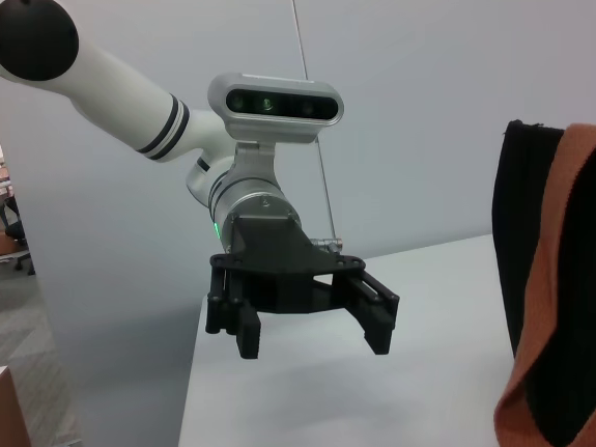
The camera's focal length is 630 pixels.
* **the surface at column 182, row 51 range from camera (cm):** 78.3
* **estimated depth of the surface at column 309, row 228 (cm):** 85.0
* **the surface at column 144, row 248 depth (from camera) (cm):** 82.9
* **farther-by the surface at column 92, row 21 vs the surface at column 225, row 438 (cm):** 29.3
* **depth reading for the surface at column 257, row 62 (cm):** 79.6
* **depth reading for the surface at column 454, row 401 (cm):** 46.7
